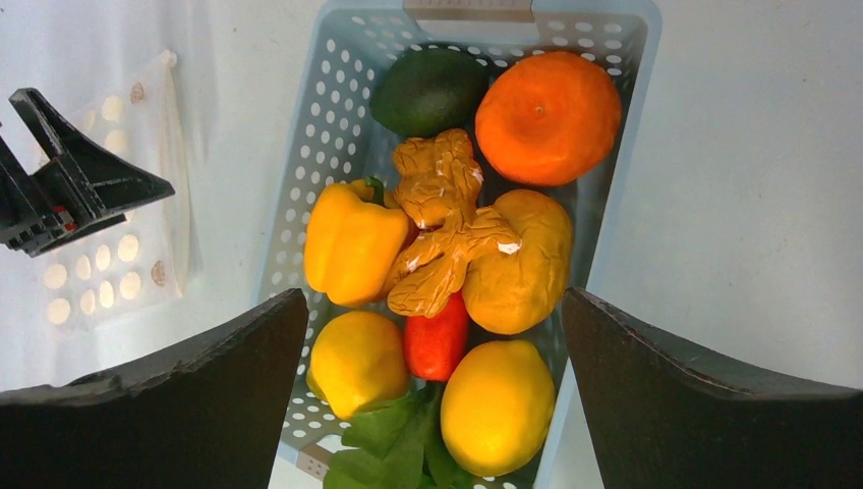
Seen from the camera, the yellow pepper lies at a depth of 10.9 inches.
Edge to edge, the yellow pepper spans 2.5 inches.
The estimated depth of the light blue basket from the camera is 11.5 inches.
